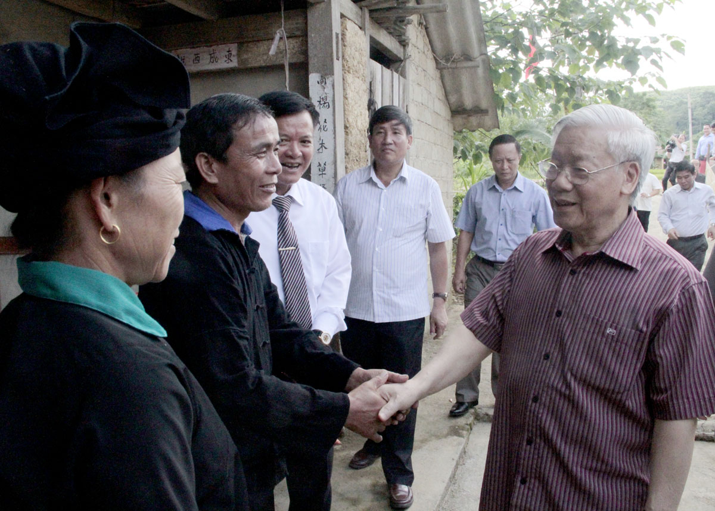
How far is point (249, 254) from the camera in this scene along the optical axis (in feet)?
6.58

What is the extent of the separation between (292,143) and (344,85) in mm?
1150

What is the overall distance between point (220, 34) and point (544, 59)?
5.13 meters

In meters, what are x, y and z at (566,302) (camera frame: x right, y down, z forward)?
(0.64, 0.14, 1.75)

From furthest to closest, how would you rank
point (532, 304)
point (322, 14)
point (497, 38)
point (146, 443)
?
point (497, 38) > point (322, 14) > point (532, 304) > point (146, 443)

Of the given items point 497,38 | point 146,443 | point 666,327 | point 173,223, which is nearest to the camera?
point 146,443

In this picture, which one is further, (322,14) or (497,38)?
(497,38)

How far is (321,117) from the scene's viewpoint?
3.74m

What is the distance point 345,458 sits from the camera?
400 cm

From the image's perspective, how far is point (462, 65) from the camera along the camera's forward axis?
6906 millimetres

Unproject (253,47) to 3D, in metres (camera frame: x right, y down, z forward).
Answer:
(-0.67, -1.34, 3.71)

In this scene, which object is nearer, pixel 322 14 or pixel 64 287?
pixel 64 287

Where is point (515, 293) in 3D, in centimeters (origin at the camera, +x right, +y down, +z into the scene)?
(54, 13, 196)

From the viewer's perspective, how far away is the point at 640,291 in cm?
164

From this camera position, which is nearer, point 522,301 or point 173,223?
point 173,223

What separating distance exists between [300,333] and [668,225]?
7515 millimetres

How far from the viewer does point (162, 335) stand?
1.09 metres

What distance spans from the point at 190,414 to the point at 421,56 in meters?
5.90

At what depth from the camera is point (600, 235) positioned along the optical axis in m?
1.78

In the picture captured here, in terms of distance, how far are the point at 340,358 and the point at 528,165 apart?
9727mm

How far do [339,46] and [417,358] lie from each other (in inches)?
81.2

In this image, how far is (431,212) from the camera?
3.81 m

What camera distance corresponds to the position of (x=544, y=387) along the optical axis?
5.73 ft
